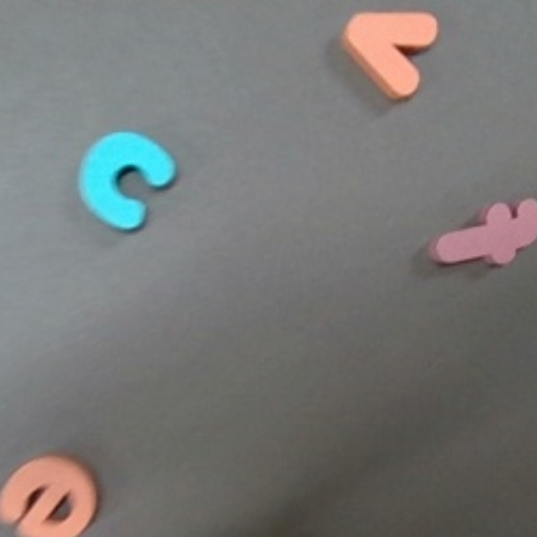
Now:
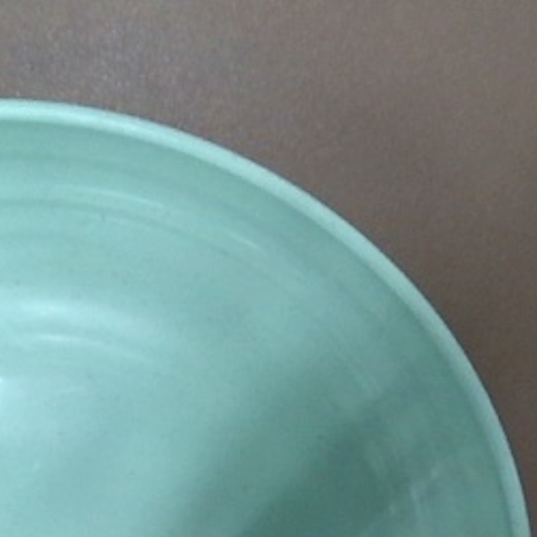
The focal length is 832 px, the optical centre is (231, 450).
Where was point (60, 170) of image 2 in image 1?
out of view
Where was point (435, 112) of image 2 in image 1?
out of view
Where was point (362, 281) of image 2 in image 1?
out of view
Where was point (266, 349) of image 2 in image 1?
out of view
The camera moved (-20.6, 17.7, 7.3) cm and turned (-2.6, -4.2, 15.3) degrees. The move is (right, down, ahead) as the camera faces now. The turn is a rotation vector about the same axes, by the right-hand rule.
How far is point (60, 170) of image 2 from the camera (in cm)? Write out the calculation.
Same point in image 1: out of view, so can't triangulate
Depth: about 15.0 cm
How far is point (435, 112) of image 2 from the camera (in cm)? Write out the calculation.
Same point in image 1: out of view, so can't triangulate
Depth: about 17.2 cm
